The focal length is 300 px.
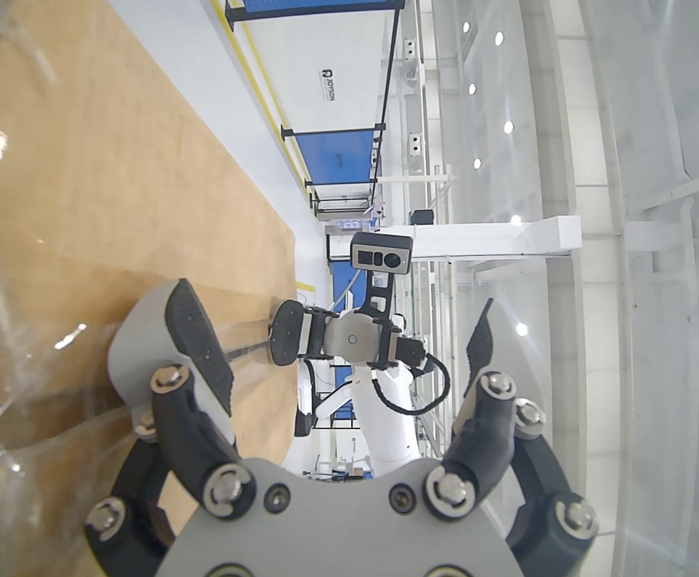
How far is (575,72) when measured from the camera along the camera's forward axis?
4.745 meters

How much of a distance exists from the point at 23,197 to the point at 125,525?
0.079m

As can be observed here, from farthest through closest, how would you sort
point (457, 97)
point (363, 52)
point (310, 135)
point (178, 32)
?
point (457, 97) → point (310, 135) → point (363, 52) → point (178, 32)

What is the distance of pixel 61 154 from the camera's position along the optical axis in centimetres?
7.1

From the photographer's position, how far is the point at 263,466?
0.214ft

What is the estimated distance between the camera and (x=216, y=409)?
83 mm

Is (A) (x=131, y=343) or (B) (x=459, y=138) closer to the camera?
(A) (x=131, y=343)

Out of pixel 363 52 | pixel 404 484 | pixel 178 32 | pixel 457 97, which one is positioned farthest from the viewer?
pixel 457 97

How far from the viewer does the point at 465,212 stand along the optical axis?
6.933 meters

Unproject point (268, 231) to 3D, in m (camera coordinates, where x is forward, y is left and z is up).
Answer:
(0.266, 0.072, 0.051)

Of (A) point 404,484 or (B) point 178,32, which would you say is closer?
(A) point 404,484

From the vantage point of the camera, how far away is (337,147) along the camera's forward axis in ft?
11.784

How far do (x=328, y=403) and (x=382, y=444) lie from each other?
8.564 ft

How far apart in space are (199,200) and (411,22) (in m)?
8.039

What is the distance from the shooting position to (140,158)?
4.02 inches

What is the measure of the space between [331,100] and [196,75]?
4.967 feet

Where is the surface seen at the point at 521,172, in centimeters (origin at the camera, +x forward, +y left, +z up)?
(585.0, -337.8, 229.2)

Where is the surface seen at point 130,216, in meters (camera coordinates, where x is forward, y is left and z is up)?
(0.099, 0.076, 0.025)

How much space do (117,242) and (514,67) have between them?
757.0 cm

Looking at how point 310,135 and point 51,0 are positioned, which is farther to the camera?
point 310,135

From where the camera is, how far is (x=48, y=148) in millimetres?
67

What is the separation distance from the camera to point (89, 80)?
0.258ft

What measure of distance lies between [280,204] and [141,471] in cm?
349.6
